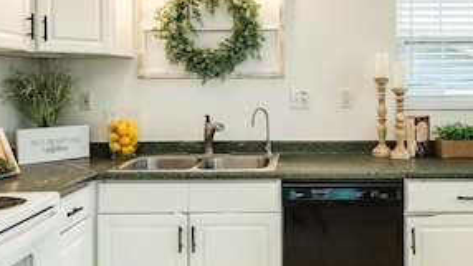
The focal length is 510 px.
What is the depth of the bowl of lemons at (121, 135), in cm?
297.8
